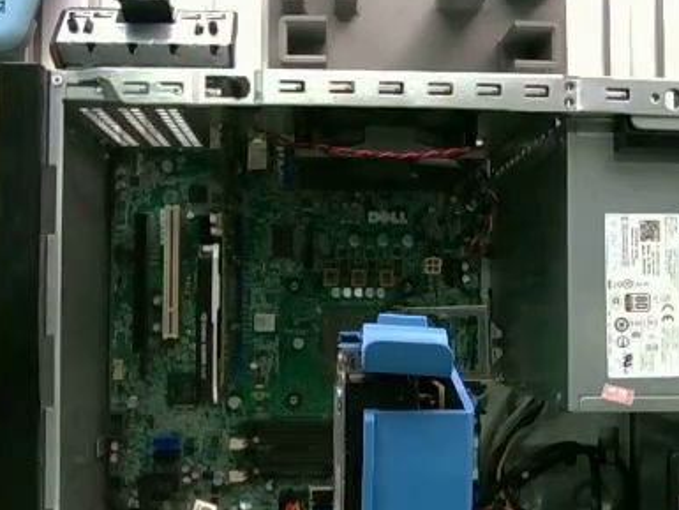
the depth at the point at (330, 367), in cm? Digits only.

45.6

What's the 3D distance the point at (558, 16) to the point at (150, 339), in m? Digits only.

0.357

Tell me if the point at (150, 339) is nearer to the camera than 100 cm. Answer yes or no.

Yes

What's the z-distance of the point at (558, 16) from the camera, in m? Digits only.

0.496

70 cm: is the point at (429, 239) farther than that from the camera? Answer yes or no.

No

